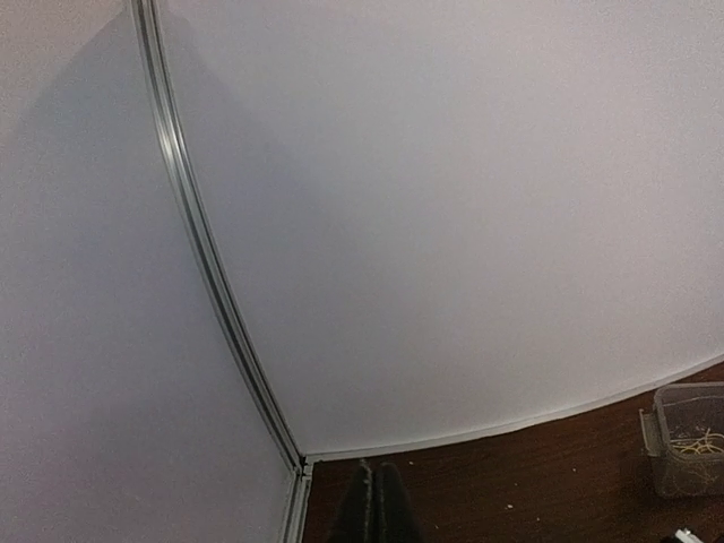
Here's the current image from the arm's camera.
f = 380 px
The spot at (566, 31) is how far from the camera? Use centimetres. 44.7
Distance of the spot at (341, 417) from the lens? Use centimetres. 72.1
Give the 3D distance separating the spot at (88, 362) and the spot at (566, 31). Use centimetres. 76.2
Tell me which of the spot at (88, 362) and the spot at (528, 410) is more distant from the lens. spot at (528, 410)
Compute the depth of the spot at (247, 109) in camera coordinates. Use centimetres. 51.0
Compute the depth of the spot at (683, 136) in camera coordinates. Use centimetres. 49.6
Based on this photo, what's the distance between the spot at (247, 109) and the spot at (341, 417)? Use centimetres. 58.2
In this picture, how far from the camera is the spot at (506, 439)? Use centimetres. 67.6
